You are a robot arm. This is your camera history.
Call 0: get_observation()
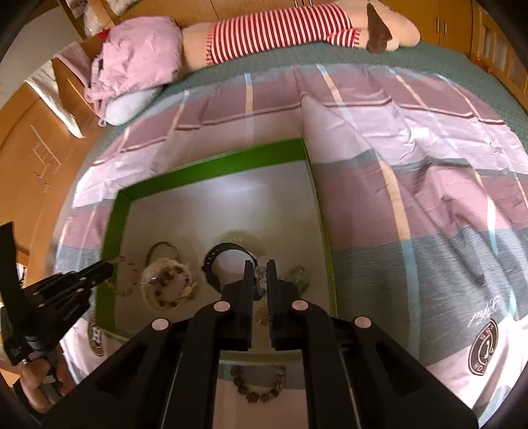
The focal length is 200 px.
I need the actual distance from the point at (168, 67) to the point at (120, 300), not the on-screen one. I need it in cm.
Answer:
63.4 centimeters
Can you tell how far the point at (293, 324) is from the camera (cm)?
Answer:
7.0 centimeters
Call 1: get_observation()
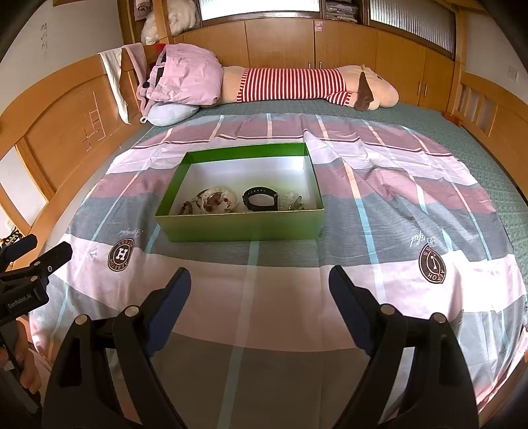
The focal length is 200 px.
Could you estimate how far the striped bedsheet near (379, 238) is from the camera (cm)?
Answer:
32.2 centimeters
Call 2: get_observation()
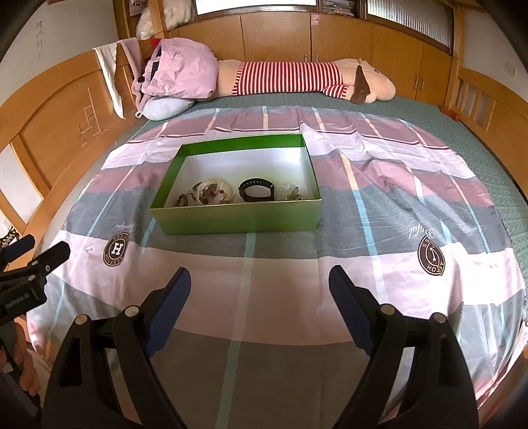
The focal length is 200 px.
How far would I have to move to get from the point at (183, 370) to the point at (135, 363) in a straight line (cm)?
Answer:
23.0 centimeters
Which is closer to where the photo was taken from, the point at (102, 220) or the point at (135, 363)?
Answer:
the point at (135, 363)
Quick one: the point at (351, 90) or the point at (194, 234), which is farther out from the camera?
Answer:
the point at (351, 90)
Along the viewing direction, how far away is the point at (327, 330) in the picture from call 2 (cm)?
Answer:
22.7 centimeters
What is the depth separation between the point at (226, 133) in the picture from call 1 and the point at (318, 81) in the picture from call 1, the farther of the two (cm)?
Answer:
15.6 centimeters
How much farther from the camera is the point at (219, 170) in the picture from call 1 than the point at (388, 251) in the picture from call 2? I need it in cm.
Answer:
18.5 centimeters
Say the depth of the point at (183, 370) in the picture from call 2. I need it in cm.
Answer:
19.8 centimeters
